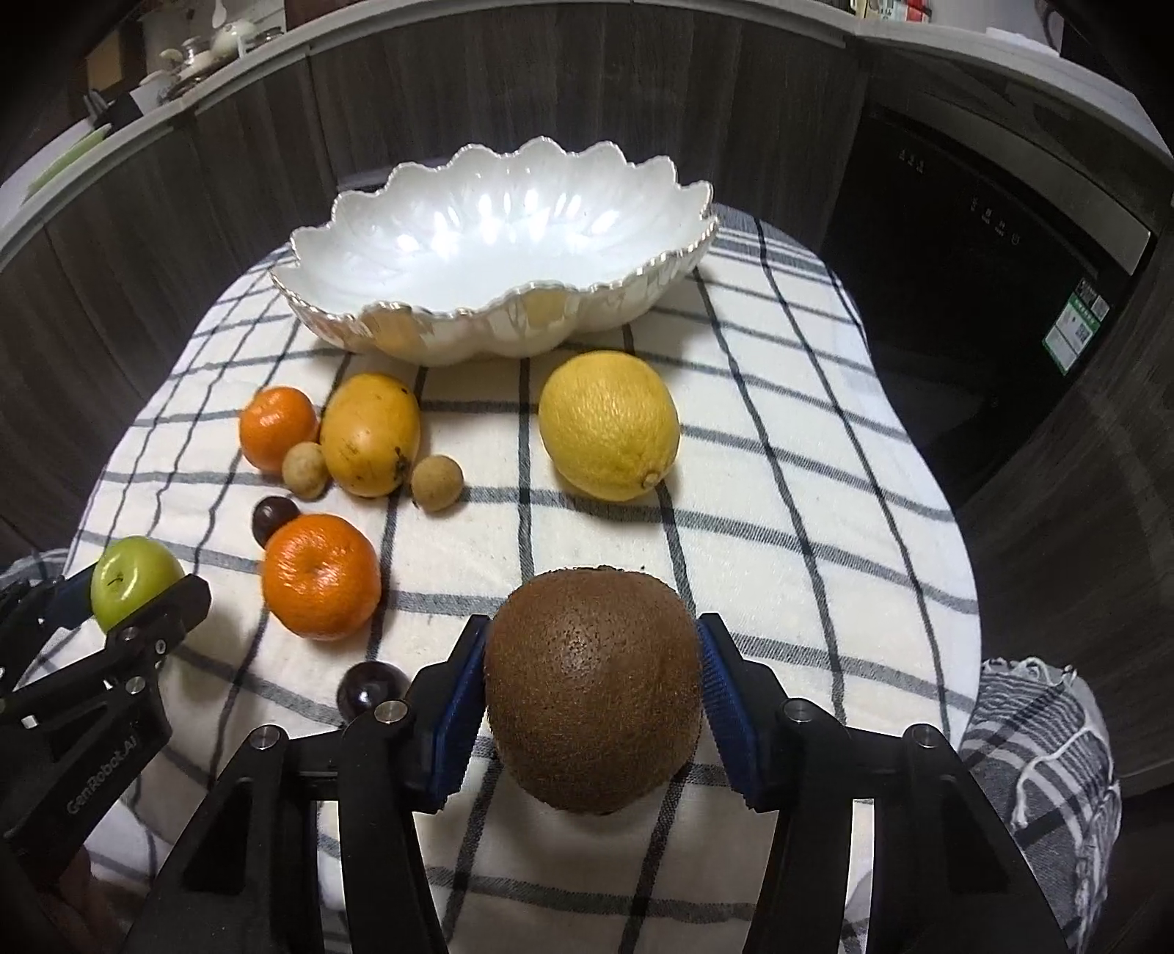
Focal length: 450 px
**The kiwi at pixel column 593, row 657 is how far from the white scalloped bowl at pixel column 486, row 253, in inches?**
12.4 inches

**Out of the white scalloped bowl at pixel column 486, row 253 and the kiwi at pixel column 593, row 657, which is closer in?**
Closer: the kiwi

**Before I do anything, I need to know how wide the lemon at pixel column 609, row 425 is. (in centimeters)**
It's about 5.1 centimeters across.

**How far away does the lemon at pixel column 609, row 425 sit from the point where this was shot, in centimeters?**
I'd say 15.5 centimeters.

